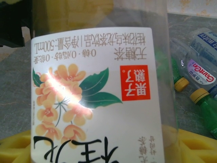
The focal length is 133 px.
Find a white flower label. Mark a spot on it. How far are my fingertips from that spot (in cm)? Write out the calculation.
Where the fingertips would meet: pixel (110, 130), depth ≈ 9.3 cm
White flower label: pixel (98, 102), depth ≈ 5.2 cm
Forward = object depth − fingertip depth = 5.2 − 9.3 = -4.1 cm
Right of the fingertips ≈ -0.5 cm
Down from the fingertips ≈ -2.7 cm
Straight-line distance = √(forward² + right² + down²) = √((-4.1)² + (-0.5)² + (-2.7)²) = 4.9 cm
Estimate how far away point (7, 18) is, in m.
0.089
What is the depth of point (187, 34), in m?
0.402
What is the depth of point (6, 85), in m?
0.421
